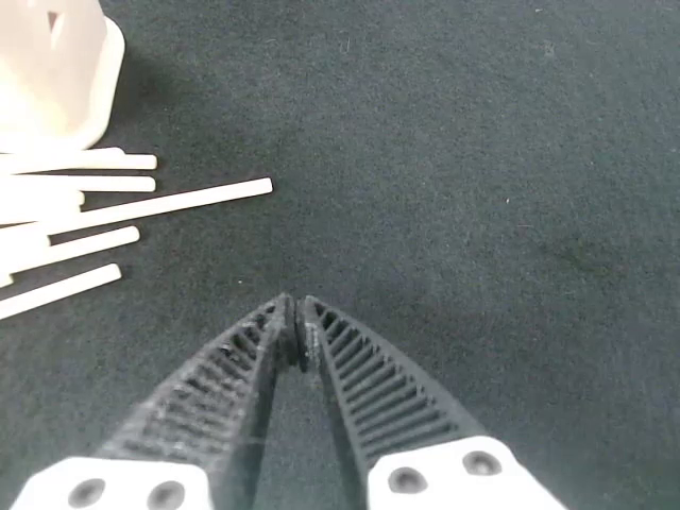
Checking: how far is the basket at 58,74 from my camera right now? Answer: It's 16.4 centimeters away.
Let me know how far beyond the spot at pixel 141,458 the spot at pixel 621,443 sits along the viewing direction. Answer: The gap is 8.9 centimeters.
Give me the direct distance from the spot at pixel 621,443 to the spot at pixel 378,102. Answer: approx 16.2 centimeters
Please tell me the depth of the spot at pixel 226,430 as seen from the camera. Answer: That's 8.8 centimeters.
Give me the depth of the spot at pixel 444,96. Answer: Around 21.7 centimeters.
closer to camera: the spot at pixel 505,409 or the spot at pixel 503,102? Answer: The spot at pixel 505,409 is nearer the lens.
